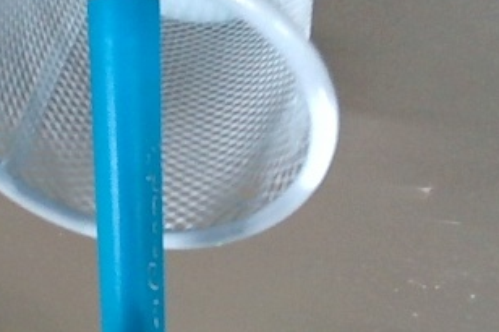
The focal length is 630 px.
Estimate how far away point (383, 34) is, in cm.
21.9
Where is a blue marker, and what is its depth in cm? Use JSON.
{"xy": [123, 23], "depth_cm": 12.3}
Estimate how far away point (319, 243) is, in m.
0.313
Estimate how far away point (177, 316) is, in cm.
39.7
